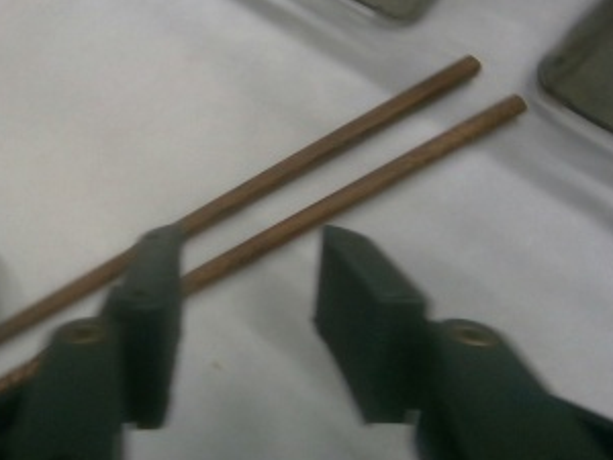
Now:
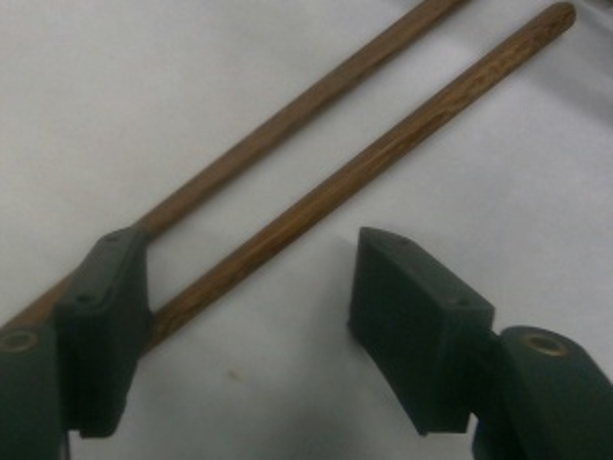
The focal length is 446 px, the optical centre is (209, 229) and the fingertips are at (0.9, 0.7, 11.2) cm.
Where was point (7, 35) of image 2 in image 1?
[88, 90]
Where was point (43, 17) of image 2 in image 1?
[116, 80]
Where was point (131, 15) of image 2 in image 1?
[179, 84]
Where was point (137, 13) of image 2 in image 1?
[184, 82]
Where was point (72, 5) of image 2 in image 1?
[138, 73]
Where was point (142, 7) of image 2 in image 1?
[188, 78]
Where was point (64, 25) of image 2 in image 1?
[130, 87]
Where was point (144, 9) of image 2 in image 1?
[189, 80]
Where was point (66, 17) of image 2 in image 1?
[132, 81]
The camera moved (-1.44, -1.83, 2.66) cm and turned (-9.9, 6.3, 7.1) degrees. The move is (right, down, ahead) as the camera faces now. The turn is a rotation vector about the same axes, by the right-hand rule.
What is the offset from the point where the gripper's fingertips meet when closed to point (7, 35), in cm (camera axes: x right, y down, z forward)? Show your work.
Same point in image 1: (88, 90)
Lens distortion: small
With the camera's turn undone = (88, 90) rotated by (9.9, -6.3, -7.1) degrees = (-1, 14)
Parallax in y = 14 - 35 = -21 px
Pixels from centre = 14 - 229 = -215 px
Depth = (focal length * move down - pixels from centre * move ahead) / parallax = (446 * (-1.83) - (-215) * 2.66) / (-21) = (-816.18 - (-571.9)) / (-21) = -244.28 / (-21) = 11.6 cm
Right of the camera = (x - centre x) * depth / focal length = (7 - 209) * 11.6 / 446 = -5.3 cm
Down from the camera = (y - centre y) * depth / focal length = (35 - 229) * 11.6 / 446 = -5.0 cm
Offset = (right, down, depth) - fingertips = (-5.3, -5.0, 11.6) - (0.9, 0.7, 11.2) = (-6.2, -5.7, 0.4) cm
Would the fingertips close on that exact spot? no
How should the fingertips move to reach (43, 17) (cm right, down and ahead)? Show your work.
Same point in image 1: (116, 80)
Lens distortion: small
With the camera's turn undone = (116, 80) rotated by (9.9, -6.3, -7.1) degrees = (29, -1)
Parallax in y = -1 - 17 = -18 px
Pixels from centre = -1 - 229 = -230 px
Depth = (focal length * move down - pixels from centre * move ahead) / parallax = (446 * (-1.83) - (-230) * 2.66) / (-18) = (-816.18 - (-611.8)) / (-18) = -204.38 / (-18) = 11.4 cm
Right of the camera = (x - centre x) * depth / focal length = (43 - 209) * 11.4 / 446 = -4.2 cm
Down from the camera = (y - centre y) * depth / focal length = (17 - 229) * 11.4 / 446 = -5.4 cm
Offset = (right, down, depth) - fingertips = (-4.2, -5.4, 11.4) - (0.9, 0.7, 11.2) = (-5.1, -6.1, 0.2) cm
Would the fingertips close on that exact spot? no
